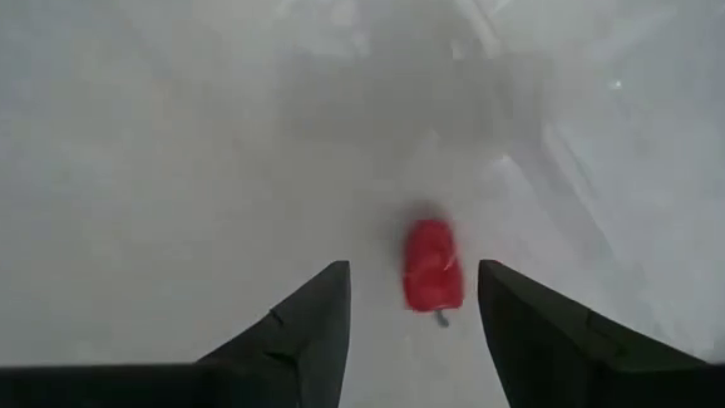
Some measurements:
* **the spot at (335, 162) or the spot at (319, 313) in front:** spot at (319, 313)
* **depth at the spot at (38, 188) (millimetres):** 179
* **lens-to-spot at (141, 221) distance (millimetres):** 182
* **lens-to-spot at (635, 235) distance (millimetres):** 169
